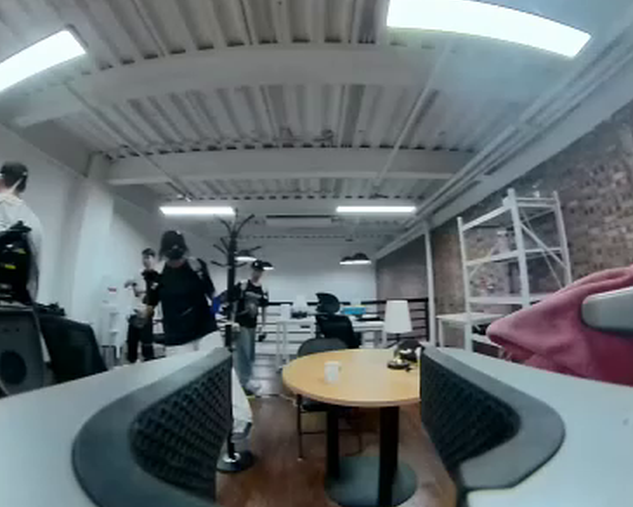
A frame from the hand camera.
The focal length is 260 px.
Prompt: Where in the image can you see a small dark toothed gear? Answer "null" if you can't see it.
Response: null

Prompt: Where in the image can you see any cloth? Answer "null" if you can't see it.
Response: column 550, row 332

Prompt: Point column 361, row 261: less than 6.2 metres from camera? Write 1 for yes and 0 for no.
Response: 1

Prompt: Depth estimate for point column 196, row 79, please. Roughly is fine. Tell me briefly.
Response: Point column 196, row 79 sits about 1.6 metres away.

